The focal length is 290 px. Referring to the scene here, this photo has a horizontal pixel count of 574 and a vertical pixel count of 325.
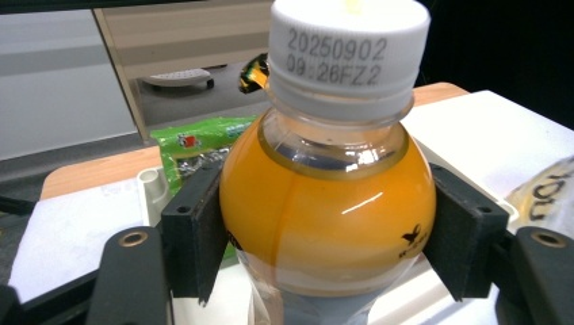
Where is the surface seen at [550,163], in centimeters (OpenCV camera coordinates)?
(38.8, 0.1, 43.1)

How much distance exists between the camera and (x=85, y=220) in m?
0.331

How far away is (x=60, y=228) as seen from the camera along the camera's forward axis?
321mm

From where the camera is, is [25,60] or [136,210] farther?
[25,60]

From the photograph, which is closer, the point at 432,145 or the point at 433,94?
the point at 432,145

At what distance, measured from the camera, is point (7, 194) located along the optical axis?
1.178m

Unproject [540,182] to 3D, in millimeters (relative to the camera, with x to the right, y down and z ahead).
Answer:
(255, 20, 293)

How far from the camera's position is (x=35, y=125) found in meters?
1.198

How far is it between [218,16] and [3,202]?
107.6cm

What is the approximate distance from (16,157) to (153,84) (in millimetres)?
764

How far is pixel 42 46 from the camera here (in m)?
1.053

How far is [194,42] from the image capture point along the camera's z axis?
1.304m

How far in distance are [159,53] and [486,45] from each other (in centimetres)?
136.7

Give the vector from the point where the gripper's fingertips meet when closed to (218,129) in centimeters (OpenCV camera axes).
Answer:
(-7.7, -4.0, 17.2)

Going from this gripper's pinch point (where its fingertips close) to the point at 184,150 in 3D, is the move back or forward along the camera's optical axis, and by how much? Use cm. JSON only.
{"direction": "forward", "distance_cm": 15.9}

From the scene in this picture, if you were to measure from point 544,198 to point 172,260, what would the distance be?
0.335m

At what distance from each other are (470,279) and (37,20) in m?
1.405

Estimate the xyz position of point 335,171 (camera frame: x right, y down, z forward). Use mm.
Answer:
(10, 2, 62)

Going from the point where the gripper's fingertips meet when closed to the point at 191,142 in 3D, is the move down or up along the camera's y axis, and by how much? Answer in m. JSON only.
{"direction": "up", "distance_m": 0.026}

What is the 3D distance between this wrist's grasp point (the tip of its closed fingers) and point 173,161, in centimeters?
19.4

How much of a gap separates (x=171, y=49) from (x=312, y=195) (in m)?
1.419

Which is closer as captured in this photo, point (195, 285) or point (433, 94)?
point (195, 285)

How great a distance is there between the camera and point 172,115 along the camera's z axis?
1646 millimetres

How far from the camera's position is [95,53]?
1139 millimetres

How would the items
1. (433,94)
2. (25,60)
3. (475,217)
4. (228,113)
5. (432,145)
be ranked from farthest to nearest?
(228,113) → (25,60) → (433,94) → (432,145) → (475,217)

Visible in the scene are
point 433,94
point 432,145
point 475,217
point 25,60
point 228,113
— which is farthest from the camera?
point 228,113

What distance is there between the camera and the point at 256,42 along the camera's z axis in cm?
142.4
